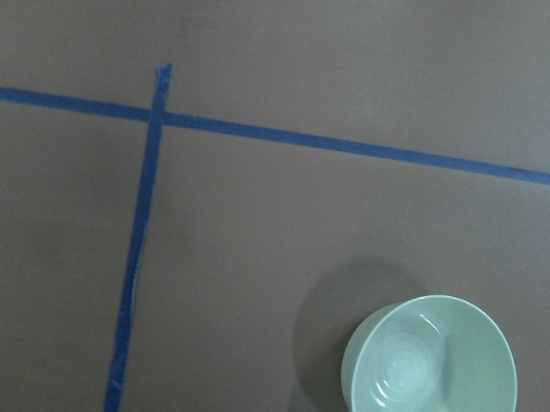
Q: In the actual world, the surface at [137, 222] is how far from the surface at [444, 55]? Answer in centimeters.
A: 28cm
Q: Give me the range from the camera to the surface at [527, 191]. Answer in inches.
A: 13in
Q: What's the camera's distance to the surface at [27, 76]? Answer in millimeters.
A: 260mm
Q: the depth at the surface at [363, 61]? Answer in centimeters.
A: 31cm
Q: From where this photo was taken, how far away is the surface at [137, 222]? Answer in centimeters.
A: 26cm
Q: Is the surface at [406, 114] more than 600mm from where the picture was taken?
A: nope
